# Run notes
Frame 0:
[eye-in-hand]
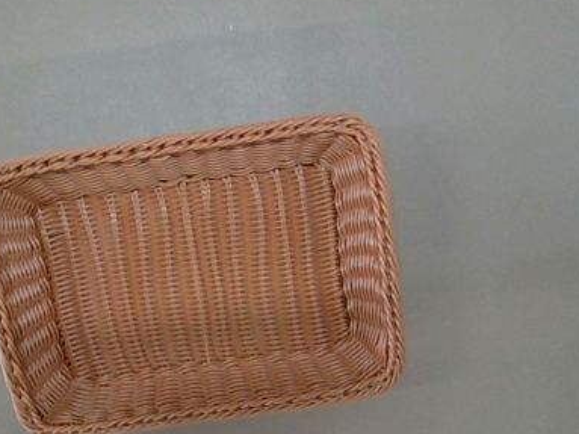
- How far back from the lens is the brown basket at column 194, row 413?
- 19.2 inches
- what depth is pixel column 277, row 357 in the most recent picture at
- 21.4 inches
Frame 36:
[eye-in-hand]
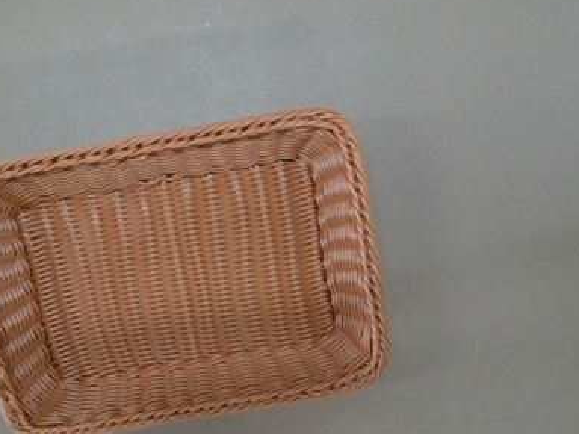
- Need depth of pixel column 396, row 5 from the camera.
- 21.7 inches
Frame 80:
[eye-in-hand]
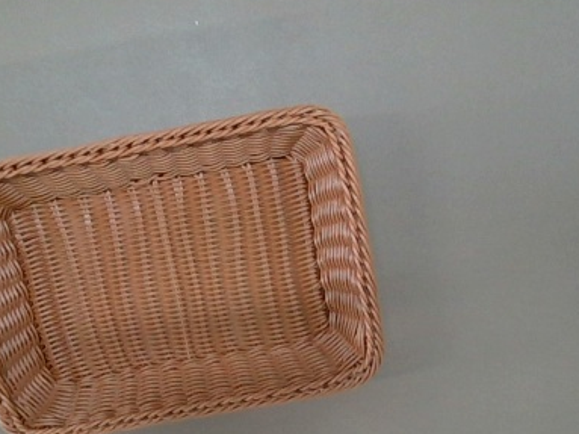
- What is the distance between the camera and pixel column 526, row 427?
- 23.1 inches
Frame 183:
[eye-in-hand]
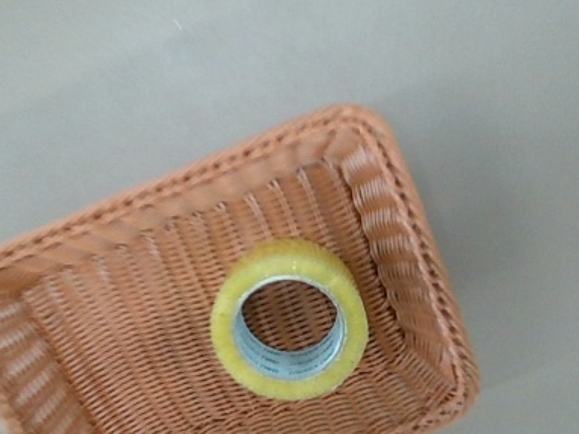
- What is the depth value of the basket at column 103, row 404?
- 18.5 inches
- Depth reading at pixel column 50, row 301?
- 17.8 inches
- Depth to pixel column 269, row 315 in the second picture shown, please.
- 21.5 inches
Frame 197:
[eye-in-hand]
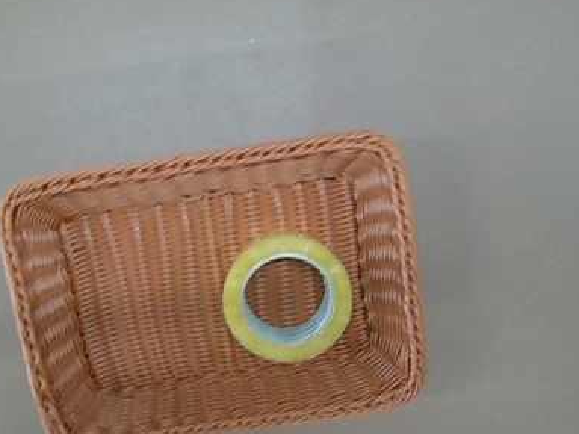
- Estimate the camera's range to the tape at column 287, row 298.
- 21.7 inches
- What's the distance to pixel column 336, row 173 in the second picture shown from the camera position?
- 20.0 inches
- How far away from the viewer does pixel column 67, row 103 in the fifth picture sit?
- 20.5 inches
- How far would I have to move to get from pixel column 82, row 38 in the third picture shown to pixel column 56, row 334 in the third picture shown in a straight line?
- 10.6 inches
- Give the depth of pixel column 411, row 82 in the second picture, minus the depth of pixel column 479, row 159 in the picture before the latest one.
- 4.1 inches
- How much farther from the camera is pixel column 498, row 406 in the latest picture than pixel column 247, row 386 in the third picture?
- 3.4 inches
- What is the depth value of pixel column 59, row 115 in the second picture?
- 20.5 inches
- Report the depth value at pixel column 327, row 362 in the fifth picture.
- 21.9 inches
